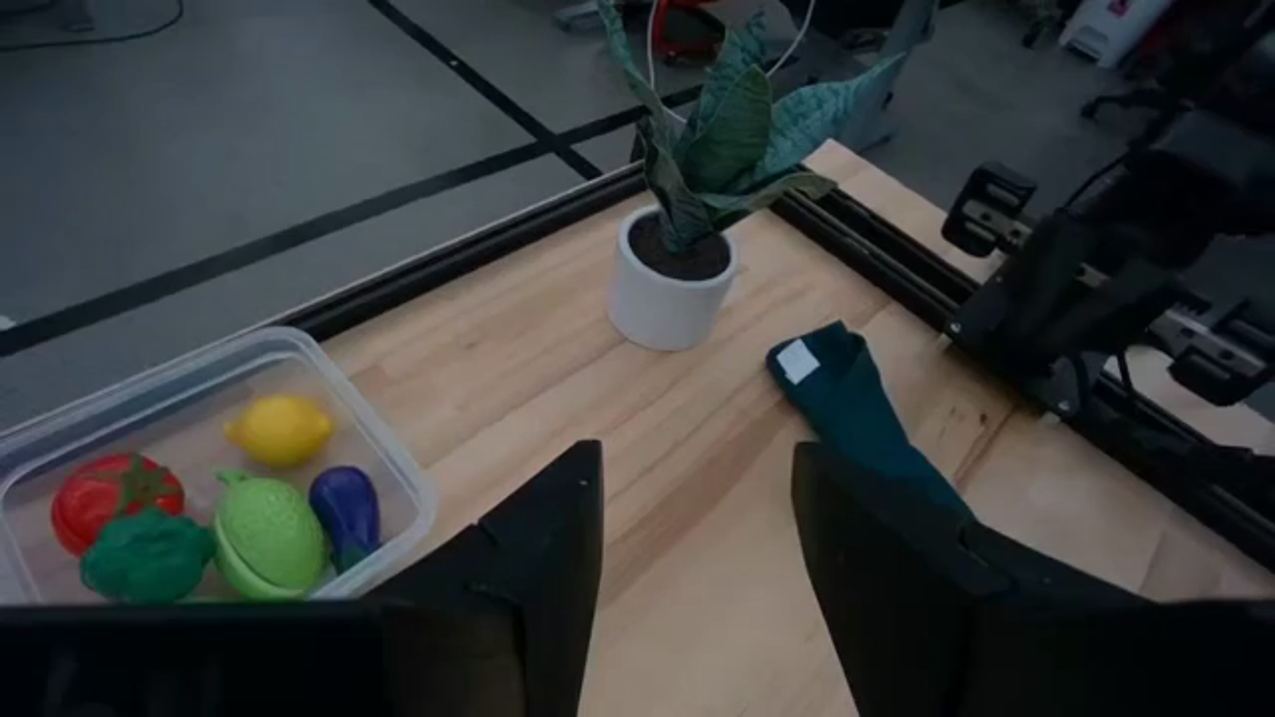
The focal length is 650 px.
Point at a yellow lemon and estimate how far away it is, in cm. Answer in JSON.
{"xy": [281, 427], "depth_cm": 38.0}
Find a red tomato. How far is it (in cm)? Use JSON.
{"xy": [118, 500], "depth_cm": 32.5}
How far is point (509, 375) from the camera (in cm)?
48.4
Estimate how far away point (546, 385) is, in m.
0.486
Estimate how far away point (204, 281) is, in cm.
154.9
